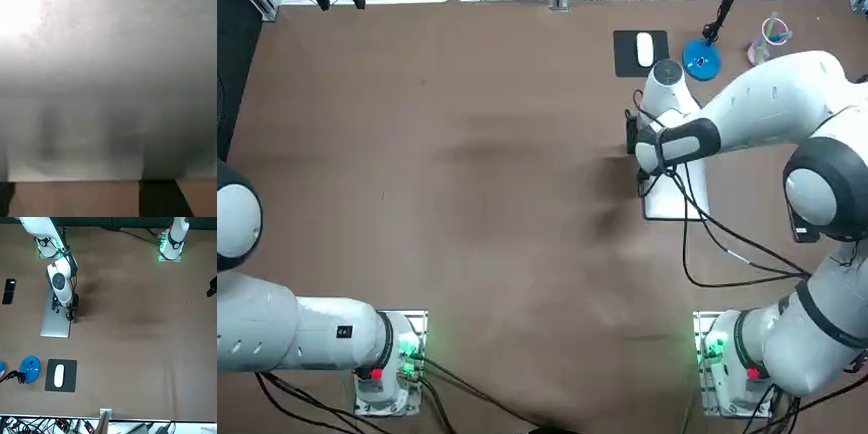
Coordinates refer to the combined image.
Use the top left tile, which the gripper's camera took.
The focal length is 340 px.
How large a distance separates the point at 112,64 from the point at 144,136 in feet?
0.11

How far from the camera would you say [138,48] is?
0.417 feet

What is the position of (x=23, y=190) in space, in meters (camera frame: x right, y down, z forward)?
(-0.037, 0.036, 0.150)

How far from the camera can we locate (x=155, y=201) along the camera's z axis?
12.6cm

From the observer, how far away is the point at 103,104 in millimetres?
133

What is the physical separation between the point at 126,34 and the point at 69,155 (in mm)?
54

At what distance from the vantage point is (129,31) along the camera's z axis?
12.5 cm

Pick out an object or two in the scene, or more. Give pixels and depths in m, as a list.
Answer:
- closed silver laptop [93,40]: 0.125 m

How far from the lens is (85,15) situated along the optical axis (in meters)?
0.12

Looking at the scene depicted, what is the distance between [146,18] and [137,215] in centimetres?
8.7

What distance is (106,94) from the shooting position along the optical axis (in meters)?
0.13

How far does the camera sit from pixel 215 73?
5.18 inches

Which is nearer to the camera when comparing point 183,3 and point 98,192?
point 183,3

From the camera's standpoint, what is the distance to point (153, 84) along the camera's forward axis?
132mm

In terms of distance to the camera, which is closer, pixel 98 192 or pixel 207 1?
pixel 207 1

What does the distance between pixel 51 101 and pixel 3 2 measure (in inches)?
1.65

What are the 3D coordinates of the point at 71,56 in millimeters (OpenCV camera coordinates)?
(-14, -20, 127)
